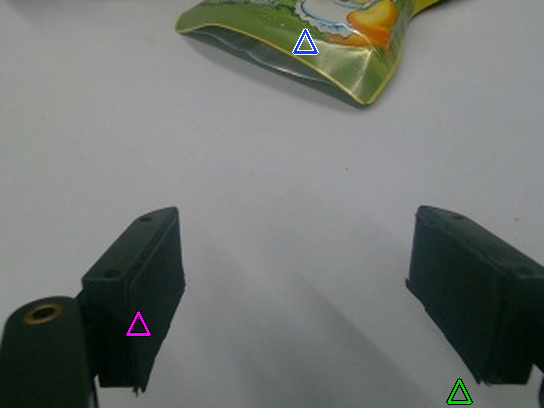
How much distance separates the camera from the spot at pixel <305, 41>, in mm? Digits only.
192

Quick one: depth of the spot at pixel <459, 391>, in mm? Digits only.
114

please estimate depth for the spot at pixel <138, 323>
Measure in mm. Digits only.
68

